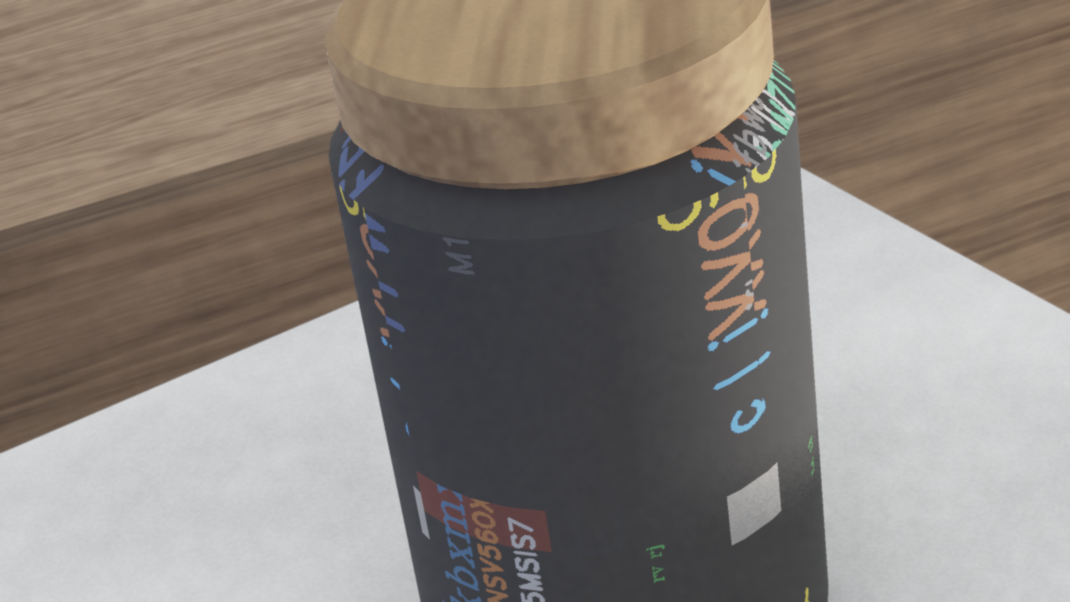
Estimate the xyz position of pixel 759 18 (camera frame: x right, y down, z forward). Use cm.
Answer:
(3.0, -3.8, 27.4)

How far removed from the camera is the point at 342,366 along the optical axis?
0.426 meters

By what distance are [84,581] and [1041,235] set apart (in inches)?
29.25

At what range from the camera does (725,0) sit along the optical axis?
0.899ft

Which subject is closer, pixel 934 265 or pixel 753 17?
pixel 753 17

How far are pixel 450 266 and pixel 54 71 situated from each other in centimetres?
356.5

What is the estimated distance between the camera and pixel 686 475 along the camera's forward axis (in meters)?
0.290

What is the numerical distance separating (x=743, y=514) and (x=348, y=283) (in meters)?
0.597

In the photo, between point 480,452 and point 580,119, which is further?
point 480,452

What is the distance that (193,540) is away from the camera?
0.382 metres

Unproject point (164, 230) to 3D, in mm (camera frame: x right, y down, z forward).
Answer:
(-154, -29, 838)

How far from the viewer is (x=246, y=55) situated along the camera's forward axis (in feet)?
11.991

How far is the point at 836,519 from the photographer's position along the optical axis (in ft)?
1.189

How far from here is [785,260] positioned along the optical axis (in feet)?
0.947

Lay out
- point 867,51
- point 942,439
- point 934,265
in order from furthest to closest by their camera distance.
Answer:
point 867,51 > point 934,265 > point 942,439

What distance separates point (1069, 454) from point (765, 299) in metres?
0.110

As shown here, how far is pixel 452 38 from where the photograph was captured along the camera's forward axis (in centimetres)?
27.5
